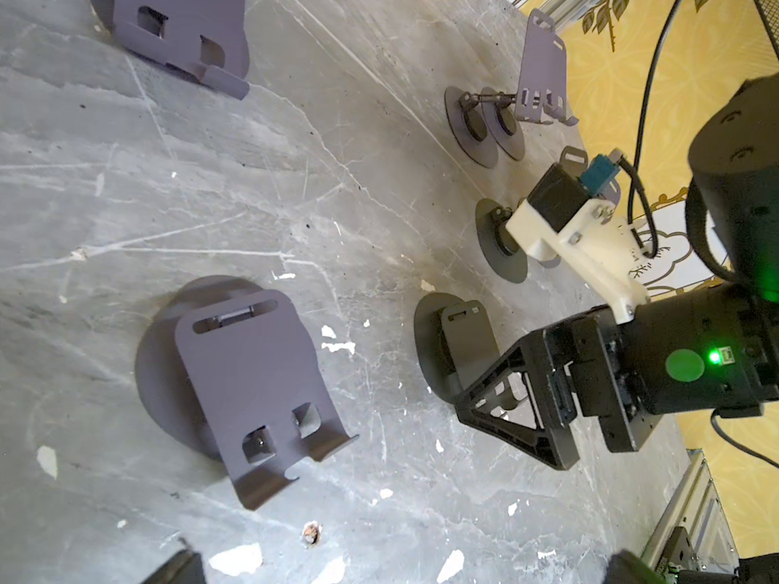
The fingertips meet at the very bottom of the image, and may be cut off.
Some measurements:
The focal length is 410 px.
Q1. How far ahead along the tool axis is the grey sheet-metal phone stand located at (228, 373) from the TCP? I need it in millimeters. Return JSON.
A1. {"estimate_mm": 91}

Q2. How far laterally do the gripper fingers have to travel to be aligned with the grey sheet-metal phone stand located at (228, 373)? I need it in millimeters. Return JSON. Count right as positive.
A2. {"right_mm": -73}

